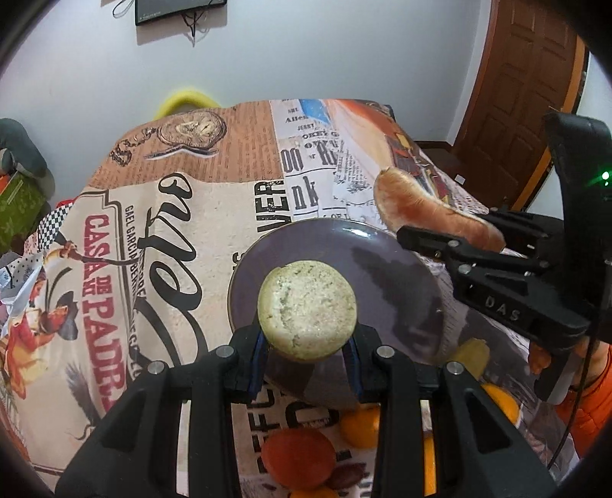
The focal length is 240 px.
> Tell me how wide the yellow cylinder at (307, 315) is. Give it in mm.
39 mm
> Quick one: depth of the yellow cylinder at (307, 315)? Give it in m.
0.086 m
